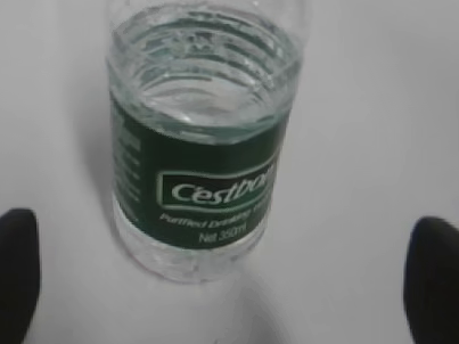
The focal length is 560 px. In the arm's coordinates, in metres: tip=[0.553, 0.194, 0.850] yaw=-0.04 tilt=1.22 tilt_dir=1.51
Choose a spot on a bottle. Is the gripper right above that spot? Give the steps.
Bottle: pixel (202, 98)
Spot straight below the gripper: below the image
Offset right in the image ≈ -0.007 m
Offset up in the image ≈ 0.043 m
Image right, in the arm's axes = (cos(yaw), sin(yaw)) = (cos(-0.04), sin(-0.04)) = (0.999, -0.040)
Image up, in the arm's axes = (-sin(yaw), cos(yaw)) = (0.040, 0.999)
Move = offset right * image right + offset up * image up = -0.007 * (0.999, -0.040) + 0.043 * (0.040, 0.999) = (-0.005, 0.043) m
New position = tip + move = (0.553, 0.194) + (-0.005, 0.043) = (0.548, 0.237) m
Length of the move = sqrt((-0.005)^2 + 0.043^2) = 0.043 m
Lined up (within 0.02 m)? 0.043 >= 0.02, so no
